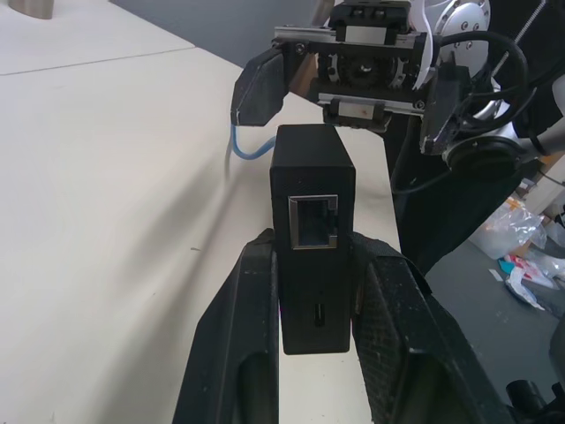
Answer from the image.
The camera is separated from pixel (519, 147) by 12 inches.
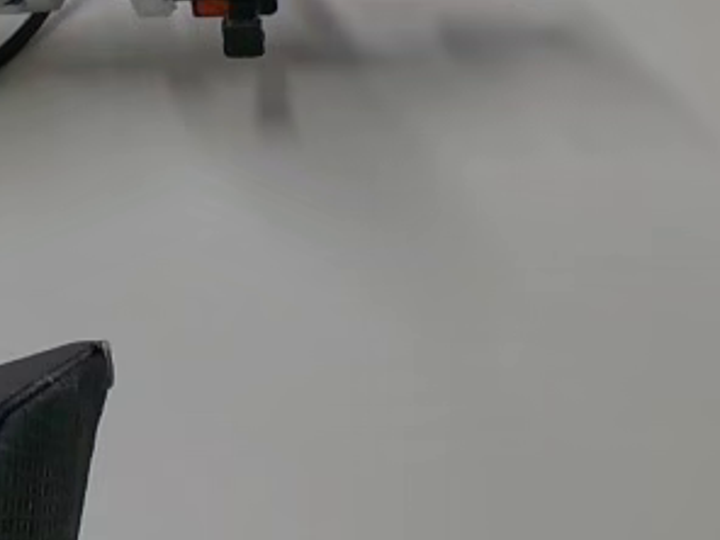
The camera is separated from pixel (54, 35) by 14 inches.
